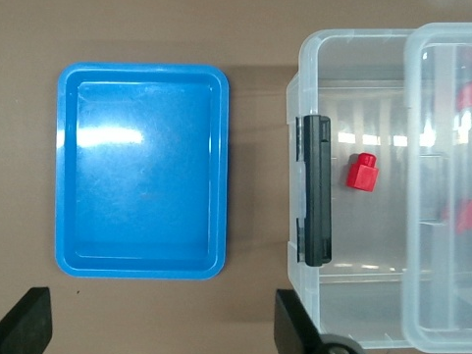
- Someone facing the camera is told to glance toward the red block seen at (x=363, y=173). With 12 o'clock straight ahead, should they glance nearer 9 o'clock or 3 o'clock?
- 9 o'clock
- Does the red block seen at (x=363, y=173) lie within pixel columns 0 to width / 2?
- no
- Would a gripper nudging the blue tray seen at (x=140, y=210) straight to the image's closest side edge push it left or right?
- left
- After the wrist spins the camera 180 degrees about its viewing axis, where does the blue tray seen at (x=140, y=210) appear, left or right?
- right
